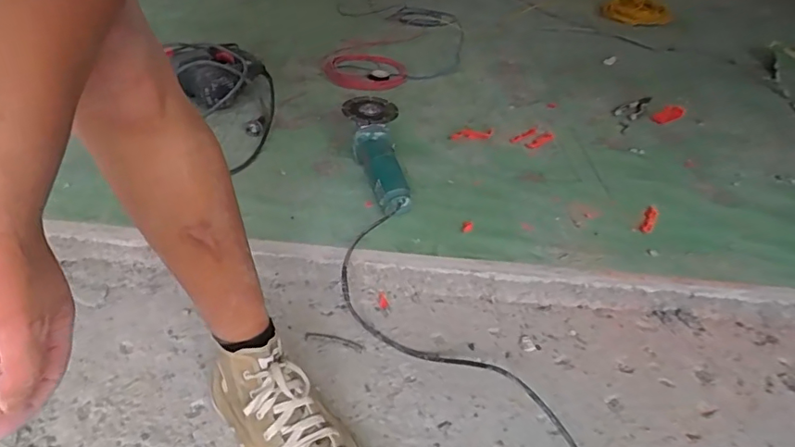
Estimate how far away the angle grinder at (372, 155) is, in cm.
96.2
